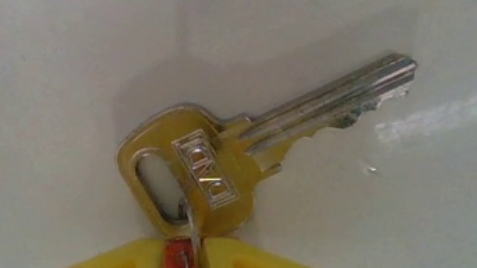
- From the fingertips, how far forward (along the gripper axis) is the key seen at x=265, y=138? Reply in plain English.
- The fingertips would come level with the key seen at x=265, y=138 after a forward move of 0.9 centimetres.
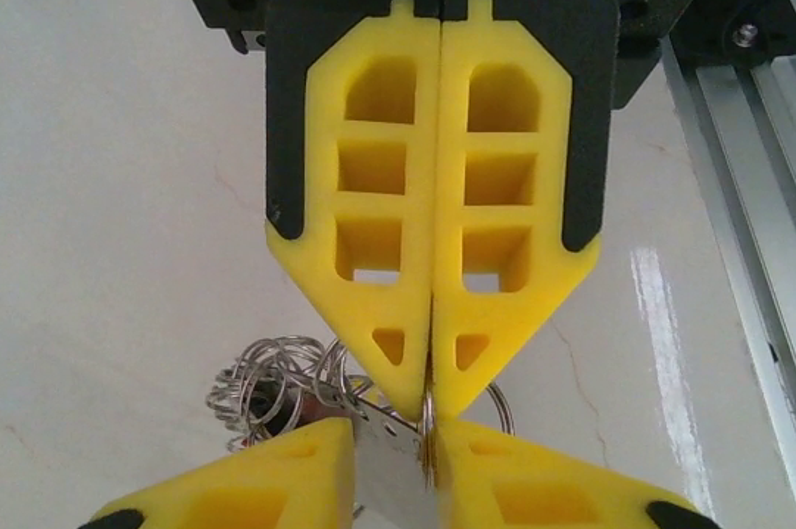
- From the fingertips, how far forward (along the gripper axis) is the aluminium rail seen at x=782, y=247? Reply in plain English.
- The fingertips would come level with the aluminium rail seen at x=782, y=247 after a forward move of 18.1 centimetres.
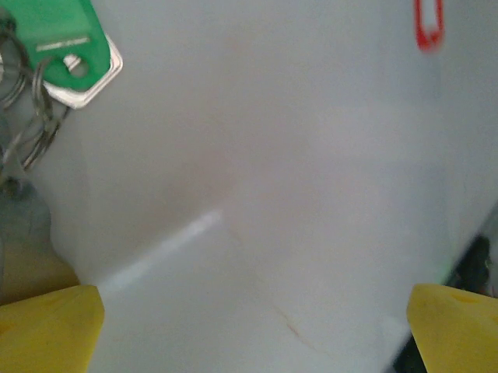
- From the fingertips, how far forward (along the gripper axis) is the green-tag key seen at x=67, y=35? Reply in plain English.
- The fingertips would come level with the green-tag key seen at x=67, y=35 after a forward move of 1.8 centimetres.
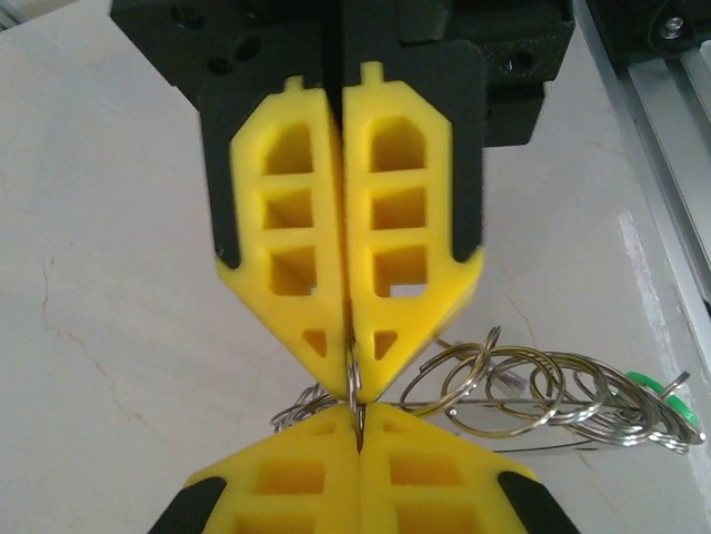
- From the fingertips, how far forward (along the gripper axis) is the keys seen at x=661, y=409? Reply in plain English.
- The fingertips would come level with the keys seen at x=661, y=409 after a forward move of 6.8 centimetres.
